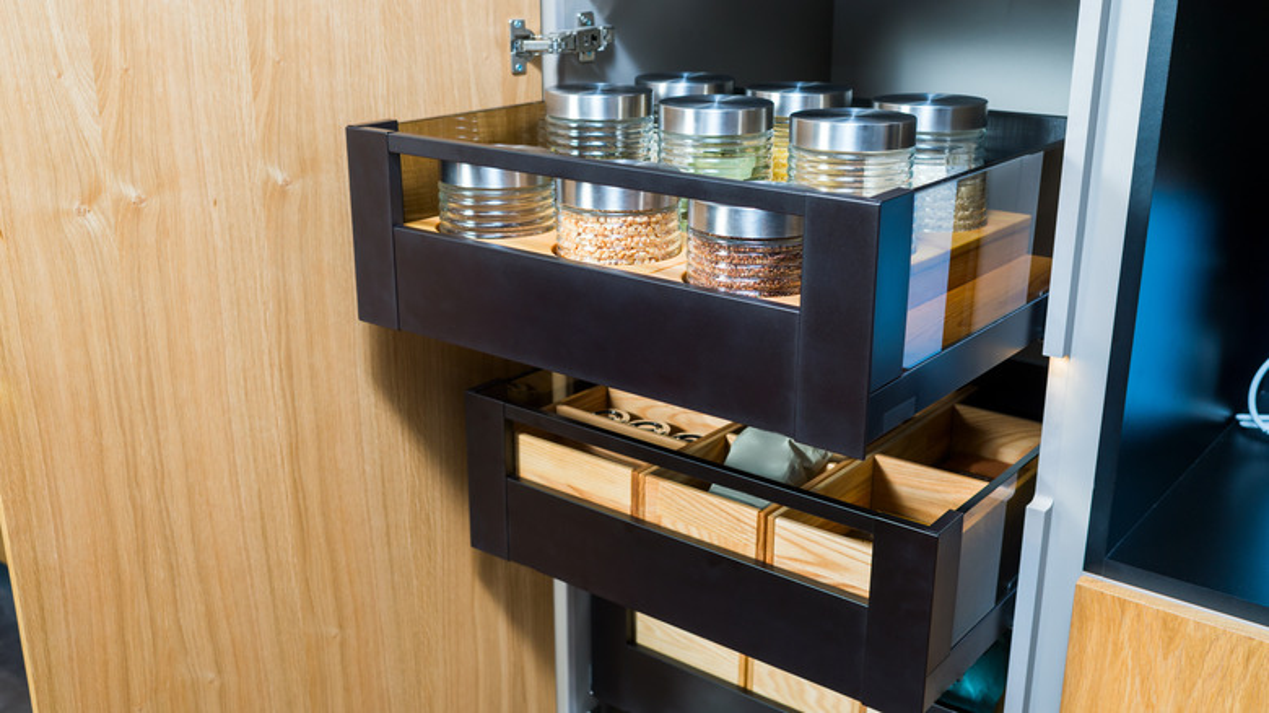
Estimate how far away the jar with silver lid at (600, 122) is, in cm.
109.7
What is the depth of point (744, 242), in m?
0.869
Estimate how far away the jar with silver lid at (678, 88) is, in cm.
120.8
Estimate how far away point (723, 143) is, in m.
1.014
